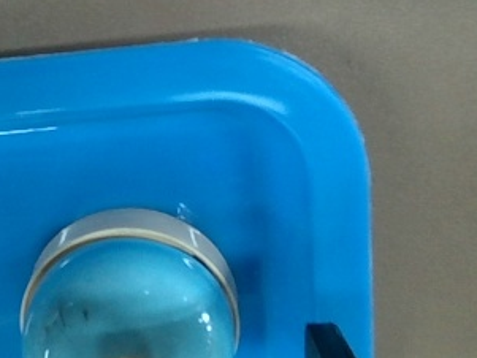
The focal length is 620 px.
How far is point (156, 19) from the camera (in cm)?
16.8
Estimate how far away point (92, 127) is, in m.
0.175
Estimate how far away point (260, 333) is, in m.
0.189
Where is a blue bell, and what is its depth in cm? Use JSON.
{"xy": [127, 325], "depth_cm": 15.1}
